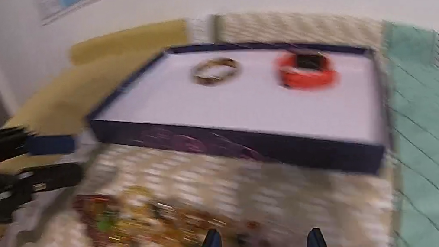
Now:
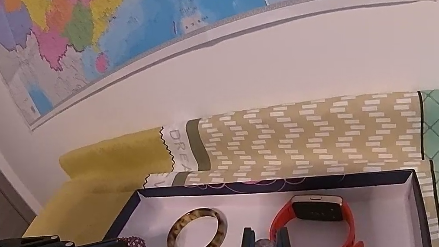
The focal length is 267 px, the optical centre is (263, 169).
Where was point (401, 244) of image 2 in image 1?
[362, 87]
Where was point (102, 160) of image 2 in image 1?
[118, 46]
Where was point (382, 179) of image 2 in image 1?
[353, 50]
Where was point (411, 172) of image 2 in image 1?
[374, 51]
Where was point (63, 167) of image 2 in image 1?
[72, 56]
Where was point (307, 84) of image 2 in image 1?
[309, 3]
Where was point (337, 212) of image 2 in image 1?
[321, 61]
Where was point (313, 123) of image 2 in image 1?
[309, 28]
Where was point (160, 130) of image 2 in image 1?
[183, 21]
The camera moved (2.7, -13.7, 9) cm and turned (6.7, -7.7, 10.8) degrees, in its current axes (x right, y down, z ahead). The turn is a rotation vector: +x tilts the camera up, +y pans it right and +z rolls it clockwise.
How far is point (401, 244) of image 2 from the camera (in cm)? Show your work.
Match in image 1: (362, 87)
Lens distortion: too large to triangulate
Depth ≈ 17.3 cm
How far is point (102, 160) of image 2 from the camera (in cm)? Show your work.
Match in image 1: (118, 46)
Lens distortion: too large to triangulate
Depth ≈ 46.0 cm
